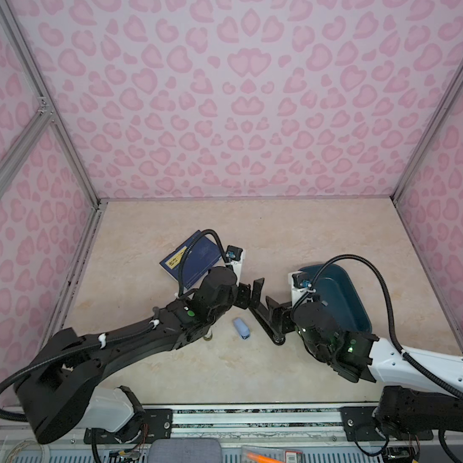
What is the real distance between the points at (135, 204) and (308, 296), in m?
0.804
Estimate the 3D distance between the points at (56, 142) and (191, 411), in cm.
89.6
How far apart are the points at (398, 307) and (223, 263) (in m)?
0.547
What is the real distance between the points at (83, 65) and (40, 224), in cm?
47.6
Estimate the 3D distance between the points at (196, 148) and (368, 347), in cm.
80.6
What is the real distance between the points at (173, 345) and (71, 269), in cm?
68.8
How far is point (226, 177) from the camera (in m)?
1.192
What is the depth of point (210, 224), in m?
1.148
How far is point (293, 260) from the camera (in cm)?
105.6
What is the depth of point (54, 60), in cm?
87.1
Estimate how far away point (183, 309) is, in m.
0.623
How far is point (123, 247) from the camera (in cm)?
109.6
